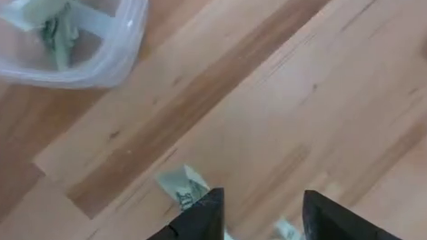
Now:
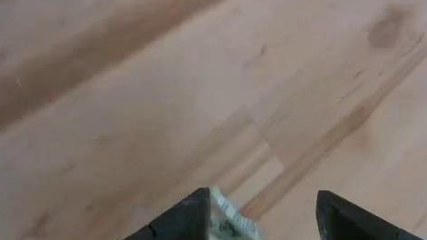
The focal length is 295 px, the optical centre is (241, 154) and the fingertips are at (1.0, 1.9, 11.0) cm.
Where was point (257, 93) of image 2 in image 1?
[313, 126]
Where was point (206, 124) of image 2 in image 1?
[271, 160]
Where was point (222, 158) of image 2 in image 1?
[286, 187]
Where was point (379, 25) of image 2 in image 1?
out of view
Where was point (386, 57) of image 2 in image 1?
out of view
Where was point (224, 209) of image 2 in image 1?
[290, 236]
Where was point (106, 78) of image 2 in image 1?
[190, 136]
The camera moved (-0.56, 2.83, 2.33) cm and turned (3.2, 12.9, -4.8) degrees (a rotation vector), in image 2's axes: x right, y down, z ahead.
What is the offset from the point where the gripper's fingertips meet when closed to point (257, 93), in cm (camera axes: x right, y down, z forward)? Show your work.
Match in image 1: (313, 126)
Lens distortion: small
Without the rotation = (313, 126) rotated by (-3.2, -12.9, 4.8) degrees = (246, 146)
Disparity in y = 146 − 93 = 53 px
Pixels from centre = 146 − 154 = -8 px
Depth = (focal length × move down − pixels from centre × move ahead) ÷ disparity = (295 × 2.83 − (-8) × 2.33) ÷ 53 = (834.85 − (-18.64)) ÷ 53 = 853.49 ÷ 53 = 16.1 cm
Right of the camera = (x − centre x) × depth ÷ focal length = (257 − 241) × 16.1 ÷ 295 = 0.9 cm
Down from the camera = (y − centre y) × depth ÷ focal length = (93 − 154) × 16.1 ÷ 295 = -3.3 cm
From the fingertips = (right, down, depth) − fingertips = (0.9, -3.3, 16.1) − (1.0, 1.9, 11.0) = (-0.1, -5.2, 5.1) cm
If I closed now, would that point be between the fingertips? no
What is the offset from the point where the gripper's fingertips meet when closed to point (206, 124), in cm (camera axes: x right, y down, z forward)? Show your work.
Match in image 1: (271, 160)
Lens distortion: small
Without the rotation = (271, 160) rotated by (-3.2, -12.9, 4.8) degrees = (203, 176)
Disparity in y = 176 − 124 = 52 px
Pixels from centre = 176 − 154 = 22 px
Depth = (focal length × move down − pixels from centre × move ahead) ÷ disparity = (295 × 2.83 − 22 × 2.33) ÷ 52 = (834.85 − 51.26) ÷ 52 = 783.59 ÷ 52 = 15.1 cm
Right of the camera = (x − centre x) × depth ÷ focal length = (206 − 241) × 15.1 ÷ 295 = -1.8 cm
Down from the camera = (y − centre y) × depth ÷ focal length = (124 − 154) × 15.1 ÷ 295 = -1.5 cm
From the fingertips = (right, down, depth) − fingertips = (-1.8, -1.5, 15.1) − (1.0, 1.9, 11.0) = (-2.8, -3.4, 4.1) cm
If I closed now, would that point be between the fingertips? no
